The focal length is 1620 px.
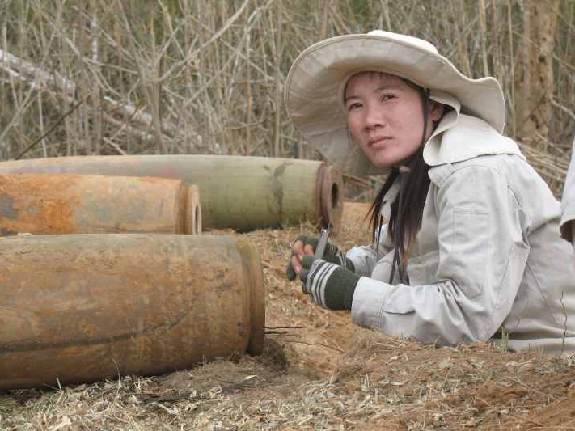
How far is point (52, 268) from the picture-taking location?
15.9 ft

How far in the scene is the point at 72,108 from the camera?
12344mm

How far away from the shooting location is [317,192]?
1036 cm

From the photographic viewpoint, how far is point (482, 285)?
474cm

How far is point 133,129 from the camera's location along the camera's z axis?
14.0 m

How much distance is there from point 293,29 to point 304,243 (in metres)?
8.29

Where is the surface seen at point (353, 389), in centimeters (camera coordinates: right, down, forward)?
(17, 45, 423)

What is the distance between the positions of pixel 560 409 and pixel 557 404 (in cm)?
8

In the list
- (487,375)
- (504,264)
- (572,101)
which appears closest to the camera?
(487,375)

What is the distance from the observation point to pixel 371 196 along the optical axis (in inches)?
591

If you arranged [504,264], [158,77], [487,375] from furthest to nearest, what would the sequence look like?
1. [158,77]
2. [504,264]
3. [487,375]

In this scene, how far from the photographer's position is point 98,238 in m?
5.16

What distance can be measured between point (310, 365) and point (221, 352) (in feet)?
3.38

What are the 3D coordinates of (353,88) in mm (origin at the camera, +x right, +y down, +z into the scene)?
(235, -455, 5811)

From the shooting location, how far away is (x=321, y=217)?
1046 centimetres

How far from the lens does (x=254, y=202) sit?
10.3m

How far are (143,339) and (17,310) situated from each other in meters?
0.45

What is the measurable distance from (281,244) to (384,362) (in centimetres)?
552

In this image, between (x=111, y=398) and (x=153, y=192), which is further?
(x=153, y=192)

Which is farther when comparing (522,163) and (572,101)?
(572,101)

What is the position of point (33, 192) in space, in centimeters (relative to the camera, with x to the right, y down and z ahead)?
(-114, -11, 728)

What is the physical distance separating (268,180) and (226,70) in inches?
127
